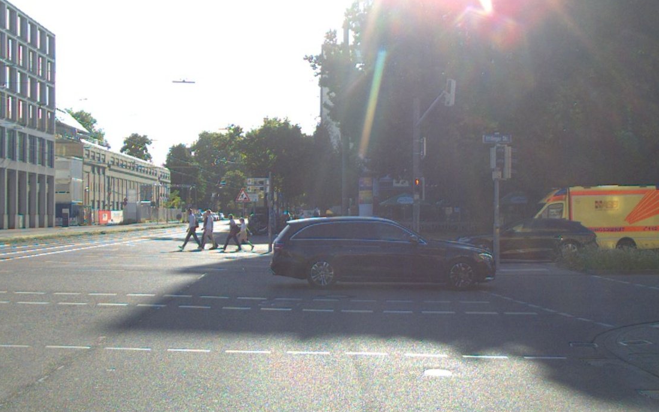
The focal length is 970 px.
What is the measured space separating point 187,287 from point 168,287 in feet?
1.29

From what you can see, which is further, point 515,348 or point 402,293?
point 402,293

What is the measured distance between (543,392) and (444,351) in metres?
2.58

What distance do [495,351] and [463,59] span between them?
118ft

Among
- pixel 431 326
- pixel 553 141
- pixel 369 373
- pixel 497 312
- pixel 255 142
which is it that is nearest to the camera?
pixel 369 373

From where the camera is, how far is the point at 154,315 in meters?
14.8

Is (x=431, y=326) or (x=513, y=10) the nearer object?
(x=431, y=326)

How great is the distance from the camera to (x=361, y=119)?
48708 millimetres

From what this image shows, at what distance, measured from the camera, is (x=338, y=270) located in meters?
20.3

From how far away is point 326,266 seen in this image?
20327mm

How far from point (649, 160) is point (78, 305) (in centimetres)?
4133

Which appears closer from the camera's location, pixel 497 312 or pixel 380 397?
pixel 380 397

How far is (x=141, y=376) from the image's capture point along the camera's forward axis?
9.35 metres

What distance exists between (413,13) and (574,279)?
30155mm

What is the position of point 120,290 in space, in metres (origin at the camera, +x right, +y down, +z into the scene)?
(-4.13, 1.59, 19.18)

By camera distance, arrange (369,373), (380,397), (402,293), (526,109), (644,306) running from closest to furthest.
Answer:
(380,397), (369,373), (644,306), (402,293), (526,109)

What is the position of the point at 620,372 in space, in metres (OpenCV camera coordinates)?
(3.09, 1.68, 10.23)

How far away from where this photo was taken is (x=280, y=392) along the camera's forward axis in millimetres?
8832

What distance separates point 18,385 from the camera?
8.73 metres

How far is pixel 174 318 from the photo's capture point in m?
14.6

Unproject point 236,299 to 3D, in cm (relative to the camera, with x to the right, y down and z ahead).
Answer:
(-171, 164, 1778)

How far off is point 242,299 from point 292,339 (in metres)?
5.49

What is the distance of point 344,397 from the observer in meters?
8.46
